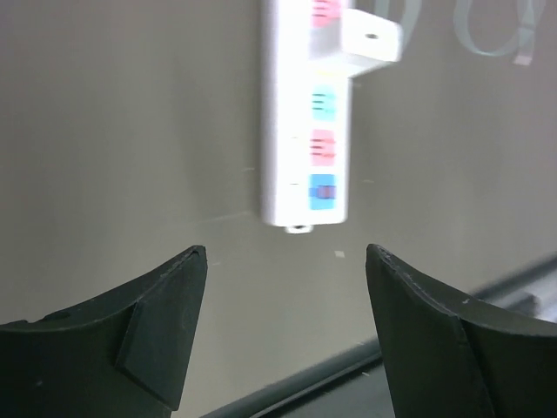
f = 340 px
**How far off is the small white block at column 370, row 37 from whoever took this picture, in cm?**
About 26.5 centimeters

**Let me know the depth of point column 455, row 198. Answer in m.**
About 0.468 meters

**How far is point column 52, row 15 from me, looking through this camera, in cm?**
About 23.9 centimeters

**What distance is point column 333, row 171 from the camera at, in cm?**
About 32.9 centimeters

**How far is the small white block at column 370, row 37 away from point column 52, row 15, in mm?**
About 233 millimeters

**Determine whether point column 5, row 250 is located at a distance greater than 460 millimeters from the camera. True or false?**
False

